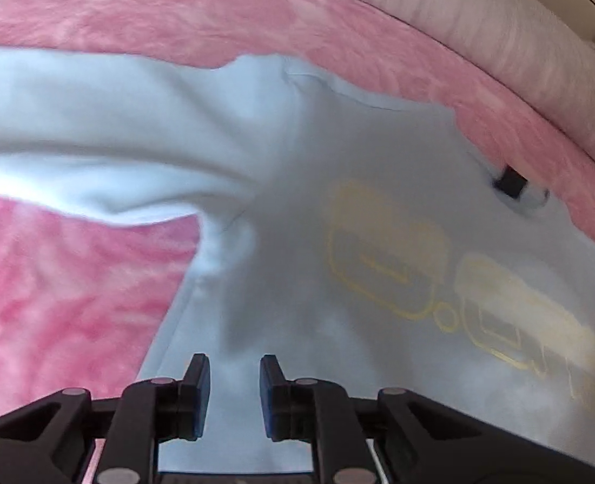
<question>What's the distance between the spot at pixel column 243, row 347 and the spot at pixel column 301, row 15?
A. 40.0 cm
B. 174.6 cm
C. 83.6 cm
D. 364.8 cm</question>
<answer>A</answer>
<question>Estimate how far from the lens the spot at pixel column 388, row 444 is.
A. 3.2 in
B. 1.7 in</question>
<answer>A</answer>
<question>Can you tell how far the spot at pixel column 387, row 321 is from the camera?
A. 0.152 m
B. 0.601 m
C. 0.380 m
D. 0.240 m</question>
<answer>D</answer>
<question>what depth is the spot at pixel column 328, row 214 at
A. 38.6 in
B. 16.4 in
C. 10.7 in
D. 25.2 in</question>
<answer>C</answer>
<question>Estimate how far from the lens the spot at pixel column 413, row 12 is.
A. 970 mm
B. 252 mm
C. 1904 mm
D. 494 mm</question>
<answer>D</answer>
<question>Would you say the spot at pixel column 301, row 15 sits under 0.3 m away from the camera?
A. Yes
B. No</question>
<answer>B</answer>
